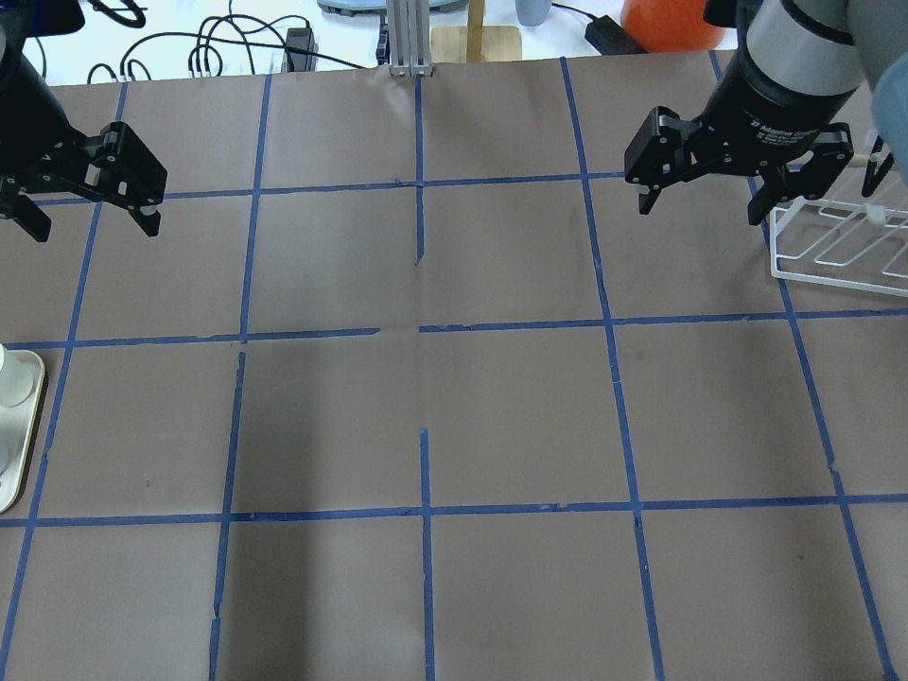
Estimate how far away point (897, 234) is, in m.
0.899
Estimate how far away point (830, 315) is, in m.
0.863
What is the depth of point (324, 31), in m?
1.231
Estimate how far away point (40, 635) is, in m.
0.751
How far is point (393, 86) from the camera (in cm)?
105.9
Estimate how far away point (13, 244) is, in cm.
98.6
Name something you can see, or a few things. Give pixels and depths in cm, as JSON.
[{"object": "black cable bundle", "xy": [293, 37], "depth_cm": 121.9}, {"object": "wooden stand base", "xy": [478, 42], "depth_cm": 114.4}, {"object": "black power adapter", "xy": [609, 38], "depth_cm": 115.4}, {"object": "orange bucket", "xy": [657, 26], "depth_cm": 110.2}, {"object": "aluminium frame post", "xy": [409, 21], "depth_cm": 97.0}]
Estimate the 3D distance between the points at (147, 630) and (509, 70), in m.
0.943
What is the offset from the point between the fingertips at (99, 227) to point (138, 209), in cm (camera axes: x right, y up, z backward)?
4.6, 0.7, 3.6
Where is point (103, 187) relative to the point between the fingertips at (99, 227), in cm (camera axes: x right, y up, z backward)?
3.4, 1.6, 6.8
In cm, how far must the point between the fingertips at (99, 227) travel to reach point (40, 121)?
13.8
